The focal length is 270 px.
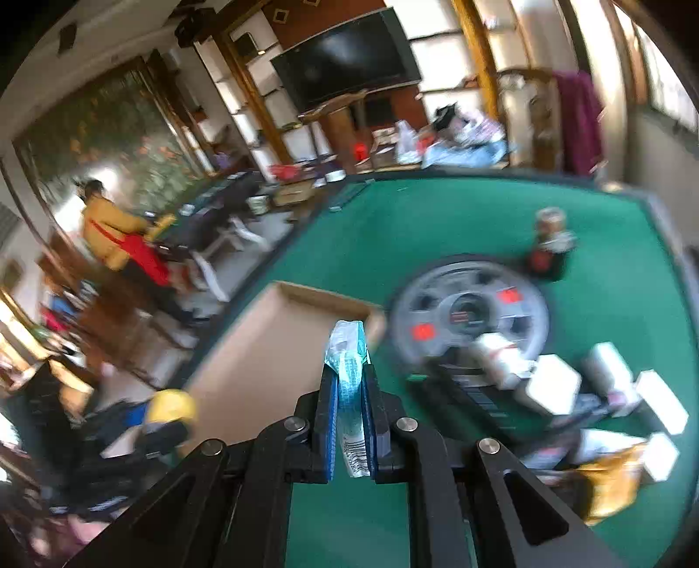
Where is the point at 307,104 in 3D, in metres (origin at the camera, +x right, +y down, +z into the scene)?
(-0.347, -1.798, 1.942)

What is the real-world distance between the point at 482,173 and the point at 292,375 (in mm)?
580

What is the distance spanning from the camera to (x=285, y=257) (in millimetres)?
554

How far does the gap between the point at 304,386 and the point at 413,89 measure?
87.70 inches

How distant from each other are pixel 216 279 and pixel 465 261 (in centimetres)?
235.8

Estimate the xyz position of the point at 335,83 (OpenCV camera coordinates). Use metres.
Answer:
(-0.080, -1.809, 1.676)

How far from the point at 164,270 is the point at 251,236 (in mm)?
769

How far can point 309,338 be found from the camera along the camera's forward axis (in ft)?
1.198

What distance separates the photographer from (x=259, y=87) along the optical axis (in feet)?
6.587

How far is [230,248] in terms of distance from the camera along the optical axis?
2.644 meters

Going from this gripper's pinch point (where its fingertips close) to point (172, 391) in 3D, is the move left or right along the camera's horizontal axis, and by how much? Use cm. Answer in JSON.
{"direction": "left", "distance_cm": 14.7}

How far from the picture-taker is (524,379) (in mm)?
203

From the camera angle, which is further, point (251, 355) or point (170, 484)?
point (251, 355)

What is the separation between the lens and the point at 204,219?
1489mm

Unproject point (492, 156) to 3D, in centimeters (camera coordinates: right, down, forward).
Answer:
(92.9, -92.1, 132.8)

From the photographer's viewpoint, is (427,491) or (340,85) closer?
(427,491)

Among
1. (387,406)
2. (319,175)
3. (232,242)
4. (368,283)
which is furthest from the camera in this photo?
(232,242)

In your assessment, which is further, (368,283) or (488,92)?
(488,92)

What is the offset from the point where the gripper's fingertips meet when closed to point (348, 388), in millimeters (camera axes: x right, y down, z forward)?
(0, -1, -24)

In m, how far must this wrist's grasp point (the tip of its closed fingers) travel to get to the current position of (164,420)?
0.152

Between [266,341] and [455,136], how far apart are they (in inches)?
68.86

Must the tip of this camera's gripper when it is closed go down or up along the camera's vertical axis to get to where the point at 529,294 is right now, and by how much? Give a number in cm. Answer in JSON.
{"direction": "up", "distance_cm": 4.7}

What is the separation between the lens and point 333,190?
0.710m

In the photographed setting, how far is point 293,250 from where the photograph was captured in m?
0.560

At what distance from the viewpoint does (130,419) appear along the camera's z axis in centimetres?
16.2

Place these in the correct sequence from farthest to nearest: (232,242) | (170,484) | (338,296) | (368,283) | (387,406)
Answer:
(232,242) > (368,283) > (338,296) > (387,406) > (170,484)

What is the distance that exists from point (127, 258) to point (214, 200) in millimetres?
734
